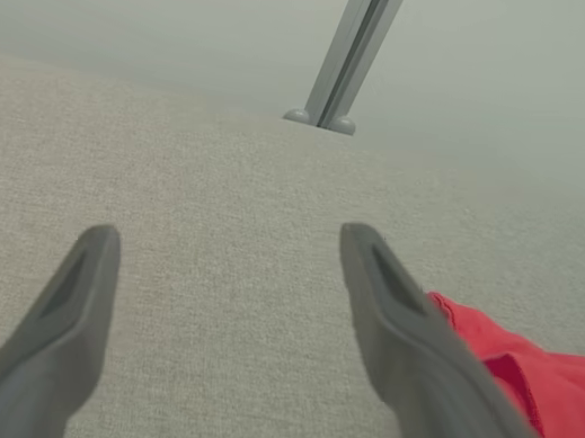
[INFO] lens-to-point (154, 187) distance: 0.33 metres.
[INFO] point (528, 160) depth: 0.91 metres.
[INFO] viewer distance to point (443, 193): 0.46 metres.
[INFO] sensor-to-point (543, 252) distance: 0.44 metres.
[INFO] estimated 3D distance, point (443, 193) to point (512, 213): 0.06 metres.
